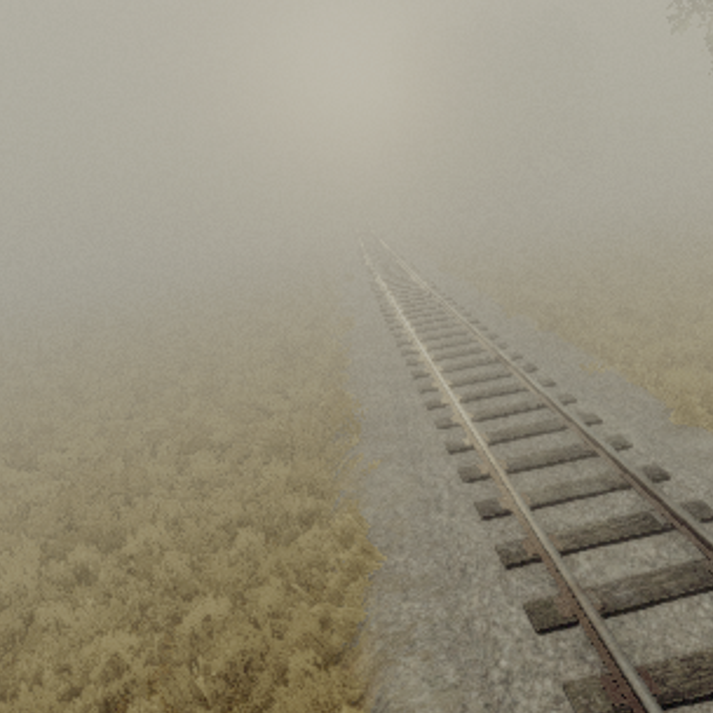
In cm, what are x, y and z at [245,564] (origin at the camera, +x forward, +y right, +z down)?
(1058, -139, 269)

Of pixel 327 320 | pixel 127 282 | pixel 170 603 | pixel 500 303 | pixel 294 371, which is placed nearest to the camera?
pixel 170 603

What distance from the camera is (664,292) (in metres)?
21.8

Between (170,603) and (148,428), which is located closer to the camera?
(170,603)

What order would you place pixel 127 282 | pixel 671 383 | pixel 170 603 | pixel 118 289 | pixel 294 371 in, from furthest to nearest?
pixel 127 282
pixel 118 289
pixel 294 371
pixel 671 383
pixel 170 603

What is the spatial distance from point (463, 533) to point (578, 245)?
3012 centimetres

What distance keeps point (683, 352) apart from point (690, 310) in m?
3.97

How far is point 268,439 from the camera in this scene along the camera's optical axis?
1445cm

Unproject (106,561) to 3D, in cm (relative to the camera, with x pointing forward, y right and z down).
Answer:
(1126, -334, 275)

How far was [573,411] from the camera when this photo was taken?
1248cm

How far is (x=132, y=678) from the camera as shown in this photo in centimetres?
849

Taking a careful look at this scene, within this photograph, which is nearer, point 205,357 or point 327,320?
point 205,357

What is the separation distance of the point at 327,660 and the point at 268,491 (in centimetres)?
480

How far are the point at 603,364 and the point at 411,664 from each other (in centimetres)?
968

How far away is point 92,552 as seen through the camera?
38.7 ft

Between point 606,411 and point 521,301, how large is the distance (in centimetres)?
1281

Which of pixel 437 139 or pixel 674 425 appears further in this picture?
pixel 437 139
